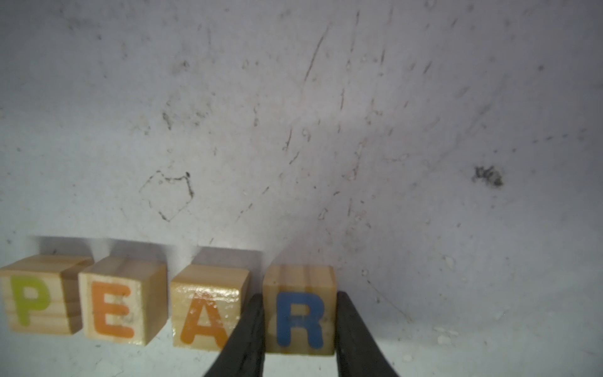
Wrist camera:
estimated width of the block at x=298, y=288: 1.1 in
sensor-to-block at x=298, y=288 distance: 3.2 in
